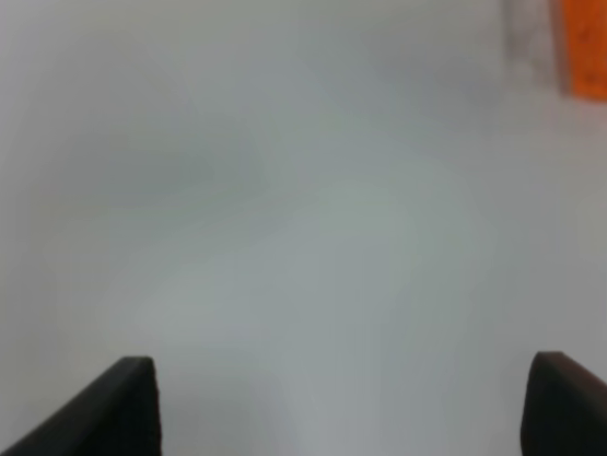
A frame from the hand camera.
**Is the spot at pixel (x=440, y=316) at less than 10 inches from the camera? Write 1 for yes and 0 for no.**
0

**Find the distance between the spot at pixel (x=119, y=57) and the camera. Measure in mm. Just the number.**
421

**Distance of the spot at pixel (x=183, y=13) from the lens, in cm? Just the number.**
43.6

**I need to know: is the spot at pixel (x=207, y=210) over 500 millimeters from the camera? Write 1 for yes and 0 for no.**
0

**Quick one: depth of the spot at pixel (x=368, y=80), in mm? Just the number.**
417

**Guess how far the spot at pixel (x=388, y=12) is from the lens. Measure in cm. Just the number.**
43.9

